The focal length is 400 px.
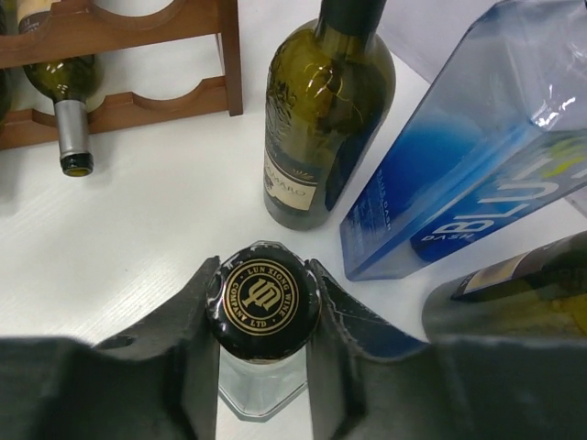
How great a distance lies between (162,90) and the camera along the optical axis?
0.429 meters

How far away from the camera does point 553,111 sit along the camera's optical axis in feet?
0.427

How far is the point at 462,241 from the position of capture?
25.3 cm

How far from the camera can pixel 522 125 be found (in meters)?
0.137

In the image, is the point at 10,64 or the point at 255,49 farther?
the point at 255,49

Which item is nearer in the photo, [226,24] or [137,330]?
[137,330]

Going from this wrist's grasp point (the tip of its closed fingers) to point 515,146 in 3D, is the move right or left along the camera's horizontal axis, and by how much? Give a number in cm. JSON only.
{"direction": "right", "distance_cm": 8.8}

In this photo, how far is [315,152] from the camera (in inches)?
9.62

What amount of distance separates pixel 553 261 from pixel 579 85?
0.123 m

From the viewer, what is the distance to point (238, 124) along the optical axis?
0.425m

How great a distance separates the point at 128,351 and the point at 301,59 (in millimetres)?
181

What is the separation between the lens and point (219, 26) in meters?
0.311

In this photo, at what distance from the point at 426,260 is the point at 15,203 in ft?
1.265

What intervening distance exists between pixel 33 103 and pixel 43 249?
159mm

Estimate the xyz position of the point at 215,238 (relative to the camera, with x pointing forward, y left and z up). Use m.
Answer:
(0.383, 0.077, -0.018)

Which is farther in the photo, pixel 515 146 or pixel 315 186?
pixel 315 186

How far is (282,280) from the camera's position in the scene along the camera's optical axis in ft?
0.325

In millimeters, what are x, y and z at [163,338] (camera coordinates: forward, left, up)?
(74, 25, -23)

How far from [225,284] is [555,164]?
131 millimetres

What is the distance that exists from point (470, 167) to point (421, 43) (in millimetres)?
345

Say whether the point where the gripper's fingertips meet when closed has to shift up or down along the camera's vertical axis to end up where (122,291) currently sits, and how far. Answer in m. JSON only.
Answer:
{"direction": "down", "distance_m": 0.049}

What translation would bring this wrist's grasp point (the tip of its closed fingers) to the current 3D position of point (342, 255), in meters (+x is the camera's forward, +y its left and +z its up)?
(0.241, -0.058, -0.017)

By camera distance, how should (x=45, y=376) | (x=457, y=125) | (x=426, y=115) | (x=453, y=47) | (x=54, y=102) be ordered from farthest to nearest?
(x=453, y=47) → (x=54, y=102) → (x=426, y=115) → (x=457, y=125) → (x=45, y=376)

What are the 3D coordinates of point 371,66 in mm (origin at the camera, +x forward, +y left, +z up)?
(204, -40, 78)

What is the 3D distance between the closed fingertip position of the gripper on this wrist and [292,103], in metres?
0.108

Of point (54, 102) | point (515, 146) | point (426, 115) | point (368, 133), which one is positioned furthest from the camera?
point (54, 102)

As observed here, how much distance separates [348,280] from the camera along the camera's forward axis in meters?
0.381
